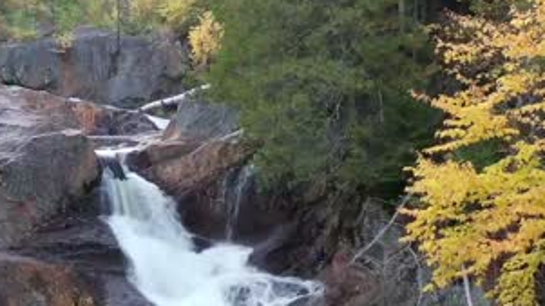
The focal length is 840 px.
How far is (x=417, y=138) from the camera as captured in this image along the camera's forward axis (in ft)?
57.1

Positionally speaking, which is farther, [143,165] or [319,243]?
[143,165]

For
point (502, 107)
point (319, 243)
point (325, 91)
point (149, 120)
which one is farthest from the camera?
point (149, 120)

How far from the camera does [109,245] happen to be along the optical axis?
68.1 ft

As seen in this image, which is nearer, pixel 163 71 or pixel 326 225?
pixel 326 225

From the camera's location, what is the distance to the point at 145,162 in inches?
982

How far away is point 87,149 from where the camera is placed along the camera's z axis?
77.2 feet

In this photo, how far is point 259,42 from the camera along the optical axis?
58.2ft

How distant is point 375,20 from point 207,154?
27.7 ft

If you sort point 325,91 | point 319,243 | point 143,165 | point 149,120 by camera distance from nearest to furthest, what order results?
point 325,91 < point 319,243 < point 143,165 < point 149,120

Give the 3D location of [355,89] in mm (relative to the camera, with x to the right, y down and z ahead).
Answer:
(1588, -1220, 16556)

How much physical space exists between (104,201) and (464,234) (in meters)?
14.3

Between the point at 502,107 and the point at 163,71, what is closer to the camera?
the point at 502,107

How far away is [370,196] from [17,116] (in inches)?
515

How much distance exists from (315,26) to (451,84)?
3.02m

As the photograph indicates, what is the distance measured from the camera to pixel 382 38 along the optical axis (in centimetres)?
1688

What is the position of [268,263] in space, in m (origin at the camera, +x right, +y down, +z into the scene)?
(-0.10, 2.69, 20.55)

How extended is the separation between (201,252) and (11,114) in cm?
917

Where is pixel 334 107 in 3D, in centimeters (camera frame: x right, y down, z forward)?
(129, -96, 1822)

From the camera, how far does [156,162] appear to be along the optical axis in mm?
24696

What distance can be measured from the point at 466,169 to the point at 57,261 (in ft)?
39.4

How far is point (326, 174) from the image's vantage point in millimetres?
17768

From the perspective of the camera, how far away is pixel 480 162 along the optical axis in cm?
1436
